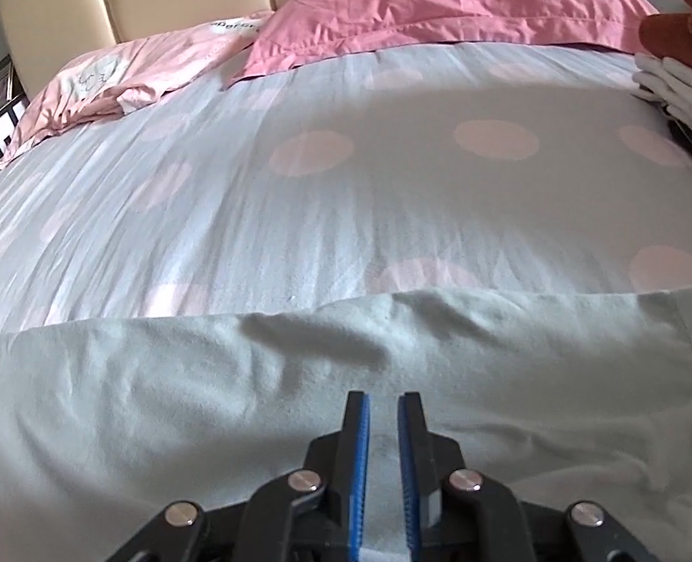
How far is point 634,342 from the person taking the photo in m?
0.14

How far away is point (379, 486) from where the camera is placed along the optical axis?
12.6 cm

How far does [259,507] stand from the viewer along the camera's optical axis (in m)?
0.07

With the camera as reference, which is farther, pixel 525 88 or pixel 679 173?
pixel 525 88

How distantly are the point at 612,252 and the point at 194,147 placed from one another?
1.168 feet

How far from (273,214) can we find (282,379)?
0.12 m

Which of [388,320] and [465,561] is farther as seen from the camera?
[388,320]

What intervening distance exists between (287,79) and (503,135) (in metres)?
0.29

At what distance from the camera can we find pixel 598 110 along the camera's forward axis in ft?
0.92

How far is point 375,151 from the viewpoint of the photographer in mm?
281

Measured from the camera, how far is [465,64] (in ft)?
1.26

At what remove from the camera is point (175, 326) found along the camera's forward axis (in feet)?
0.66

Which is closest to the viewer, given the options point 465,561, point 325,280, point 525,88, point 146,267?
point 465,561

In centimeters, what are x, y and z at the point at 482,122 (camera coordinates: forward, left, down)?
(28.7, -10.3, -12.4)

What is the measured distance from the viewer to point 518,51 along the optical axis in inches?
15.82

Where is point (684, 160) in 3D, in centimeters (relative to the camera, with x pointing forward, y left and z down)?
(21.9, -25.1, -9.7)

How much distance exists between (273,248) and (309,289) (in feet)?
0.14
